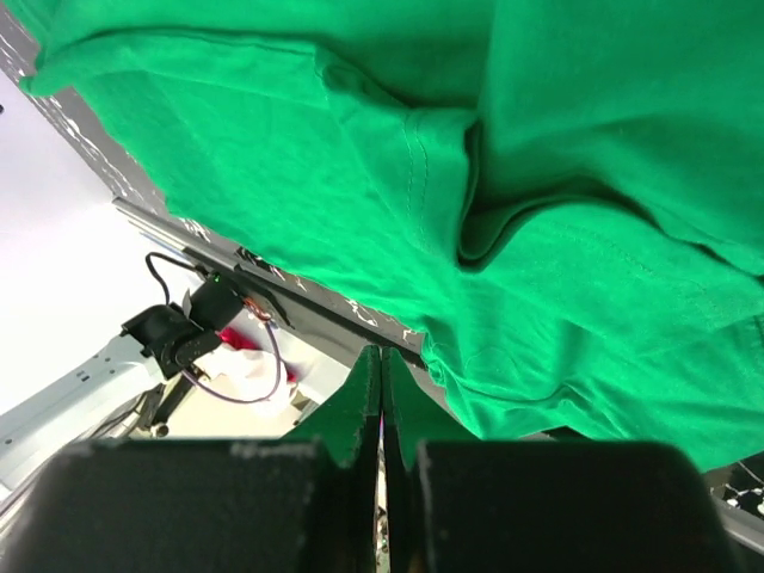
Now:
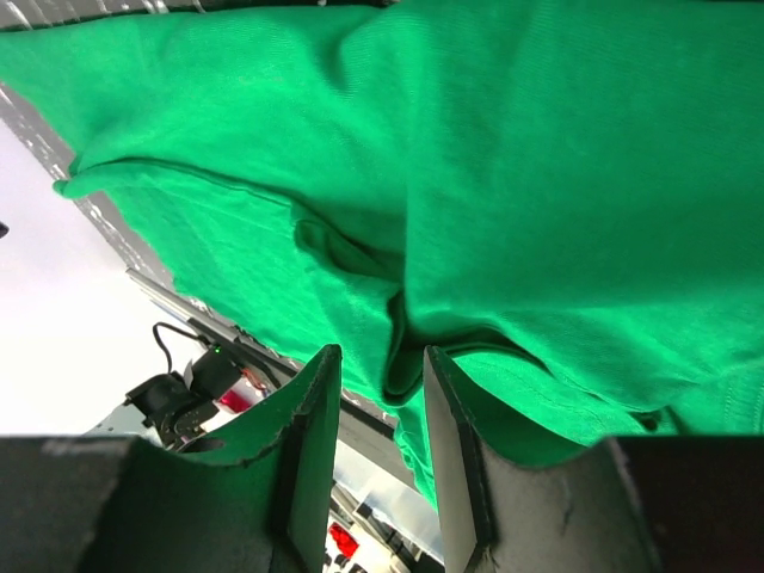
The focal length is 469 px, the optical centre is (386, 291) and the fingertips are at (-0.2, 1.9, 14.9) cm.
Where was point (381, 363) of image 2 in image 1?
[453, 218]
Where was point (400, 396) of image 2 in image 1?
[476, 262]
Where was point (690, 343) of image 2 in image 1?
out of view
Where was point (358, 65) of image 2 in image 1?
out of view
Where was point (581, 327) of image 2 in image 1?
[737, 149]
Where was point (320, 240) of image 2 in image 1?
[355, 86]
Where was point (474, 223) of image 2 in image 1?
out of view
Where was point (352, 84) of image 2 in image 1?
out of view
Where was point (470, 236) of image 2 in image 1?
[604, 8]
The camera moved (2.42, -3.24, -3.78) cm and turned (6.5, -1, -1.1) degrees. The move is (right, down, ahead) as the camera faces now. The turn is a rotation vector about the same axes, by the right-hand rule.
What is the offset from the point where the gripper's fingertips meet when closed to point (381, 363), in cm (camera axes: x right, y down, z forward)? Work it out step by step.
In image 1: (453, 218)
Lens distortion: small
With the camera's turn undone = (453, 218) rotated by (-6.5, 1, 1.1) degrees = (461, 273)
Parallax in y = 273 - 363 = -90 px
Pixels from centre = 273 - 291 = -18 px
Depth = (focal length * move down - pixels from centre * move ahead) / parallax = (469 * (-3.24) - (-18) * (-3.78)) / (-90) = (-1519.56 - 68.04) / (-90) = -1587.6 / (-90) = 17.6 cm
Right of the camera = (x - centre x) * depth / focal length = (381 - 386) * 17.6 / 469 = -0.2 cm
Down from the camera = (y - centre y) * depth / focal length = (363 - 291) * 17.6 / 469 = 2.7 cm
Offset = (right, down, depth) - fingertips = (-0.2, 2.7, 17.6) - (-0.2, 1.9, 14.9) = (0.0, 0.8, 2.7) cm
Would closing now pinch that exact spot? no
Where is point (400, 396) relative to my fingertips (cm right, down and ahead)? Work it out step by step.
In image 1: (476, 262)
Lens distortion: small
With the camera's turn undone = (476, 262) rotated by (-6.5, 1, 1.1) degrees = (485, 317)
Parallax in x = 485 - 400 = 85 px
Pixels from centre = 485 - 386 = 99 px
Depth = (focal length * move right - pixels from centre * move ahead) / parallax = (469 * 2.42 - 99 * (-3.78)) / 85 = (1134.98 - (-374.22)) / 85 = 1509.2 / 85 = 17.8 cm
Right of the camera = (x - centre x) * depth / focal length = (400 - 386) * 17.8 / 469 = 0.5 cm
Down from the camera = (y - centre y) * depth / focal length = (396 - 291) * 17.8 / 469 = 4.0 cm
Offset = (right, down, depth) - fingertips = (0.5, 4.0, 17.8) - (-0.2, 1.9, 14.9) = (0.7, 2.1, 2.9) cm
Would closing now pinch that exact spot? no
